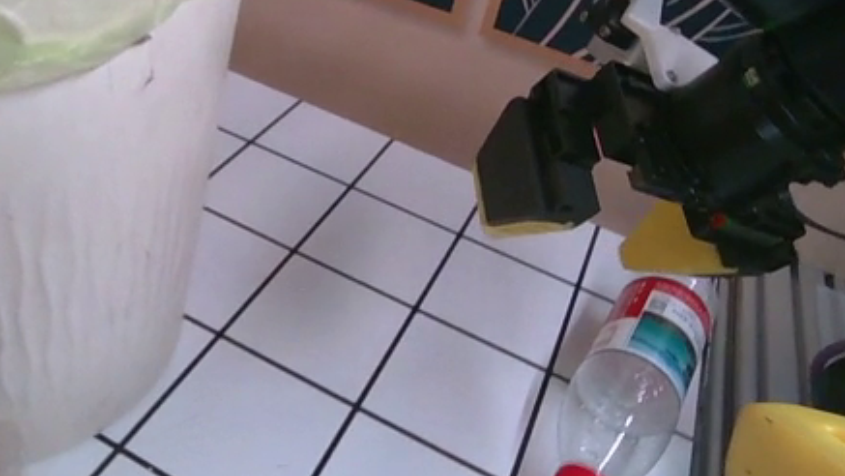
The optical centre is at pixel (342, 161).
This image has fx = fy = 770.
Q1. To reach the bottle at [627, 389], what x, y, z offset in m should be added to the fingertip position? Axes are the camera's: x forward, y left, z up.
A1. (0.358, -0.168, -0.101)

